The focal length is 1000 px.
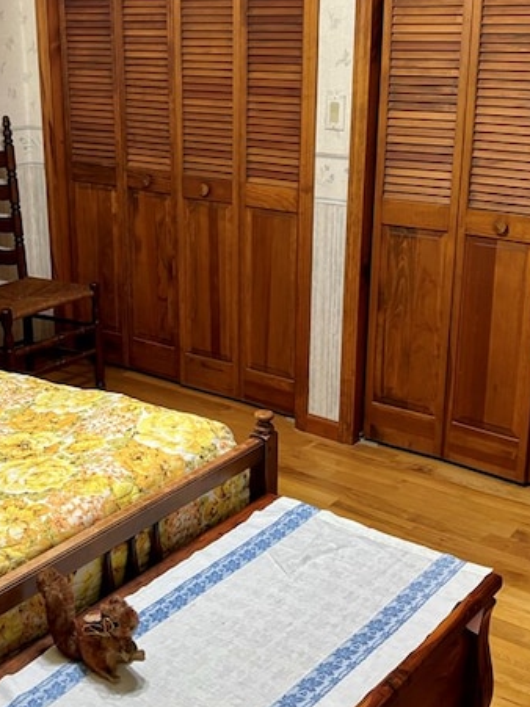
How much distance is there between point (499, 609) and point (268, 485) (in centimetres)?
83

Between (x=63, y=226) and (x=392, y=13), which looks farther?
(x=63, y=226)

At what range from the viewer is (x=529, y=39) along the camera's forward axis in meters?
3.08

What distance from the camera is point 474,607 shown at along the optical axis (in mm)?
1958

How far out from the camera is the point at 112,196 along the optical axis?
4.21 metres

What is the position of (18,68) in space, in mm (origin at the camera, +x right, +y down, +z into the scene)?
(-1065, -1232, 4210)

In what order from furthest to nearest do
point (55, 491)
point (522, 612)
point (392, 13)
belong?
point (392, 13) > point (522, 612) > point (55, 491)

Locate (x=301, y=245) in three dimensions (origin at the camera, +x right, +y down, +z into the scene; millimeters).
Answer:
(134, -399, 3683)

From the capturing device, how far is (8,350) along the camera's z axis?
3.72m

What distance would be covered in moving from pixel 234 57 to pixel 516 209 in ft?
3.93

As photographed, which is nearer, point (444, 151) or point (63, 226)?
point (444, 151)

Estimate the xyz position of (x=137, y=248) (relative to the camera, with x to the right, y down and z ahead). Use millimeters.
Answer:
(-542, -446, 4196)

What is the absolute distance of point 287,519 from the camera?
7.19 feet

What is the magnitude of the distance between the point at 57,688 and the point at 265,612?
41cm

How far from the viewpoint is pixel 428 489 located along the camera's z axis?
3417 millimetres

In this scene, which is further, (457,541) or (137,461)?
(457,541)

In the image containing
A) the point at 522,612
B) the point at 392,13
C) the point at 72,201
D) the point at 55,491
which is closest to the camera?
the point at 55,491

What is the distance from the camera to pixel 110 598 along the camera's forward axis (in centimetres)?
179

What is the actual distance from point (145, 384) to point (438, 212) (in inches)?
60.0

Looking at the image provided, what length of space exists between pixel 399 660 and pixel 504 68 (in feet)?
6.73

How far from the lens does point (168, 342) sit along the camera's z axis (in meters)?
4.23

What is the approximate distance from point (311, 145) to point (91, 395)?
1.45 m

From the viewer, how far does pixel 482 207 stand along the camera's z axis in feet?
10.8
